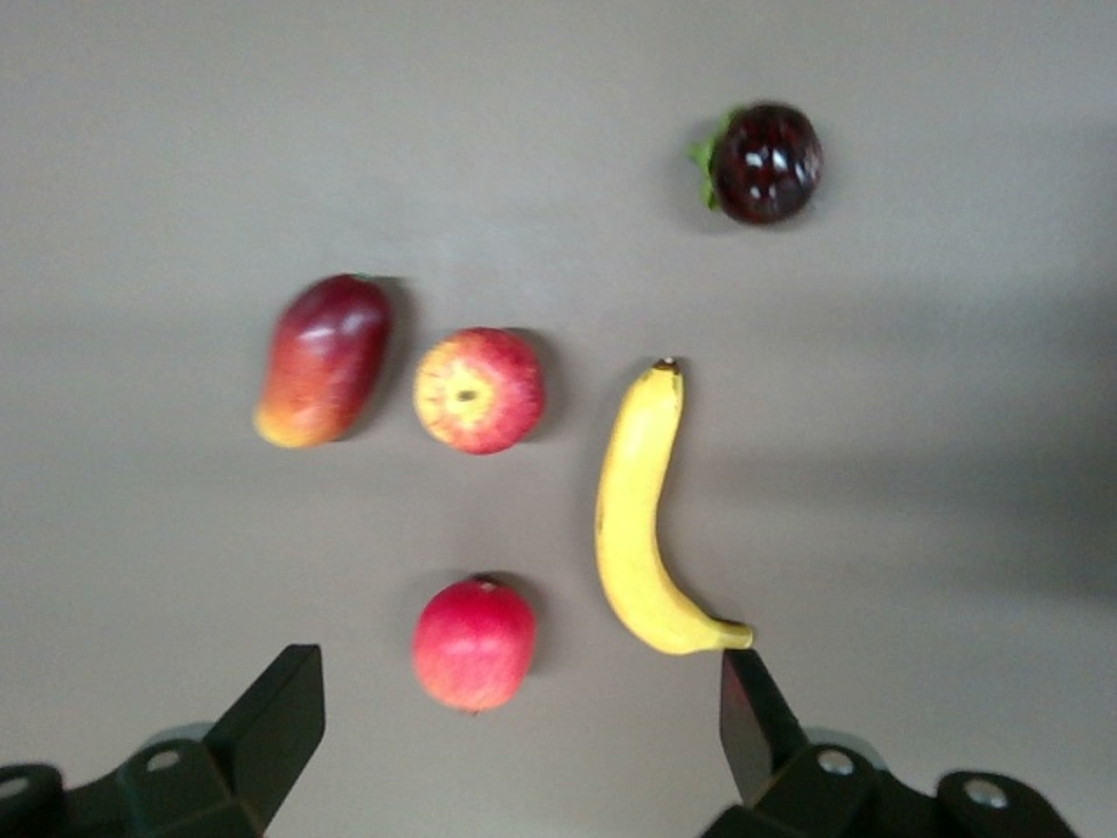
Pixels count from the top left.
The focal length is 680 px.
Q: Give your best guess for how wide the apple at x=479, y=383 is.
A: Approximately 7.2 cm
